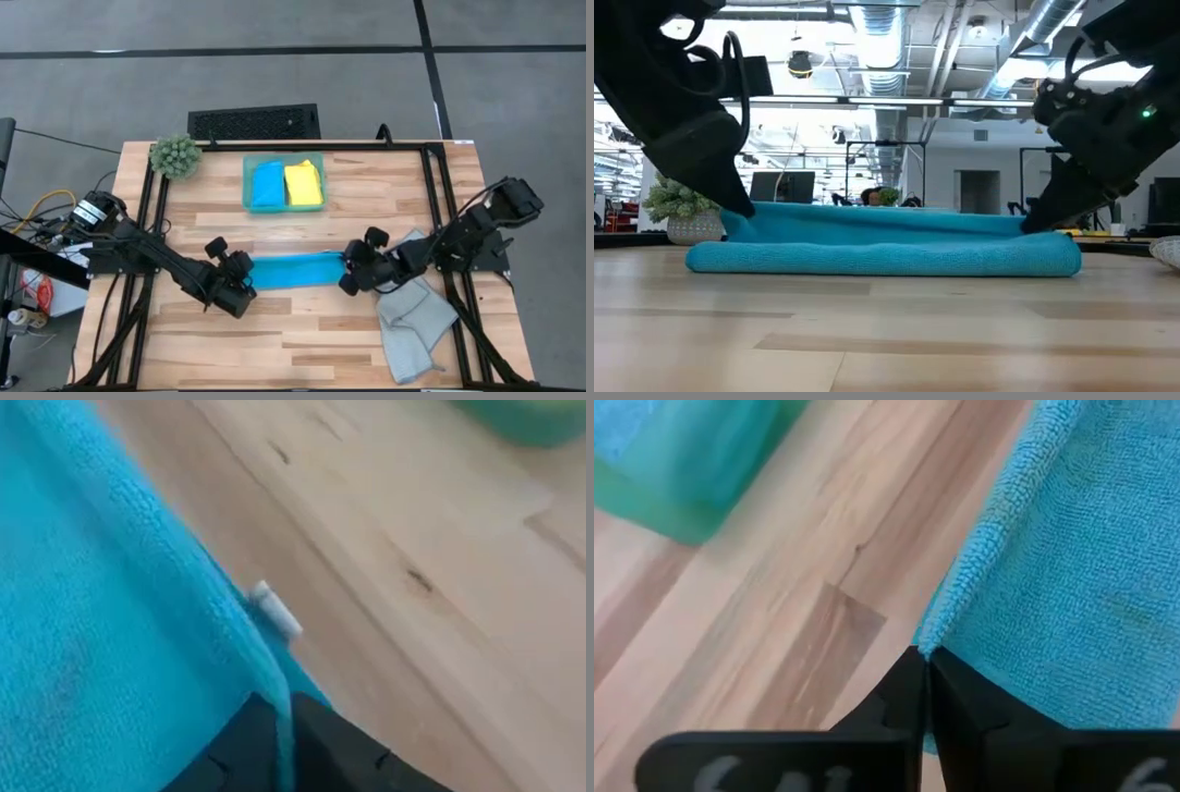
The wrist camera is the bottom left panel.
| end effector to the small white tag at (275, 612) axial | 5.6cm. |
